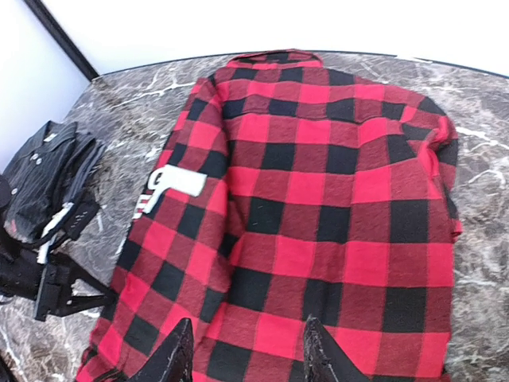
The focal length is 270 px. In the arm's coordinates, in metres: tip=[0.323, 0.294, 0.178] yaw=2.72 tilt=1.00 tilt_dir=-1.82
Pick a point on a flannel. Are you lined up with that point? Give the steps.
Flannel: pixel (322, 216)
Spot straight below the gripper: (293, 333)
Error right in the image ≈ 0.037 m
Error up in the image ≈ 0.114 m
Image right, in the arm's axes = (cos(yaw), sin(yaw)) = (cos(2.72), sin(2.72)) = (-0.912, 0.409)
Image up, in the arm's axes = (-sin(yaw), cos(yaw)) = (-0.409, -0.912)
Move = error right × image right + error up × image up = 0.037 × (-0.912, 0.409) + 0.114 × (-0.409, -0.912) = (-0.080, -0.089) m
Goal = tip + move = (0.323, 0.294) + (-0.080, -0.089) = (0.243, 0.205) m
Length of the move = √((-0.080)² + (-0.089)²) = 0.120 m
Lined up (within 0.02 m)? 0.120 ≥ 0.02, so no
